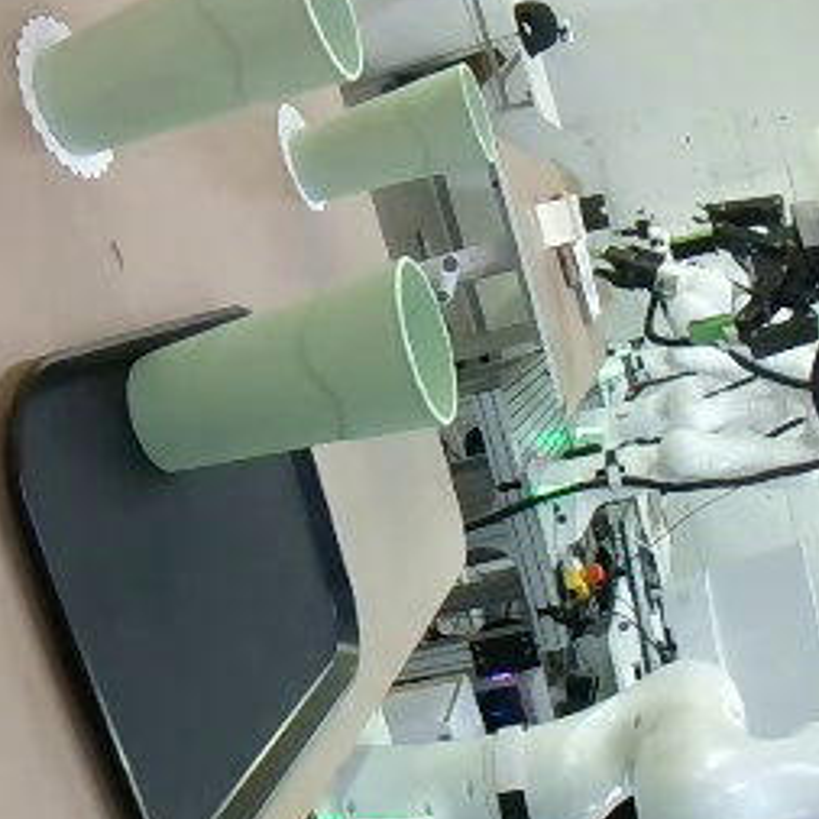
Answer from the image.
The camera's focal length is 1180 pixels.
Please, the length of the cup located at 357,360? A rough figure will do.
Best guess, 171 millimeters.

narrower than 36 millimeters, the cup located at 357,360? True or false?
false

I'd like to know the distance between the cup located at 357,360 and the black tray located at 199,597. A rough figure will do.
Straight line: 168 millimeters.

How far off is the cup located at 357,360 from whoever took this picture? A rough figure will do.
It's 549 millimeters away.

